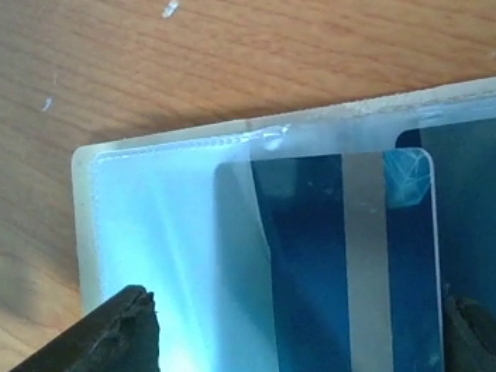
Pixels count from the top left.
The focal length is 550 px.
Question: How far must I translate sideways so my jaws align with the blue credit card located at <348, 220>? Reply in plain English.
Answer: Around 0.9 cm to the right.

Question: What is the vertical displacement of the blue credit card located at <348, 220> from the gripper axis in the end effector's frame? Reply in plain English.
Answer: 0.5 cm up in the wrist view.

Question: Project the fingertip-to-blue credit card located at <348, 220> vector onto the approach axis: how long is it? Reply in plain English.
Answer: About 2.0 cm, forward only.

